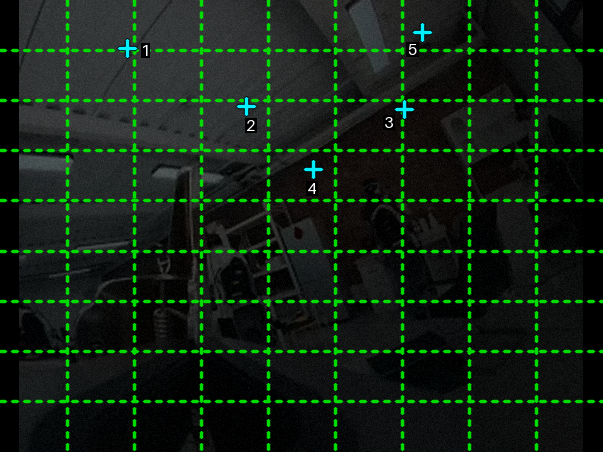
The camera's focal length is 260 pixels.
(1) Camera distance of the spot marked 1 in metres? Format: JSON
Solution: {"estimate_m": 1.33}
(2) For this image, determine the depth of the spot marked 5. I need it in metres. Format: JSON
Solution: {"estimate_m": 2.94}
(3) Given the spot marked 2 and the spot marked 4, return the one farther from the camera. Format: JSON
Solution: {"estimate": "spot marked 4"}
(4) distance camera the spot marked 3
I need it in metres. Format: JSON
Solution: {"estimate_m": 3.71}
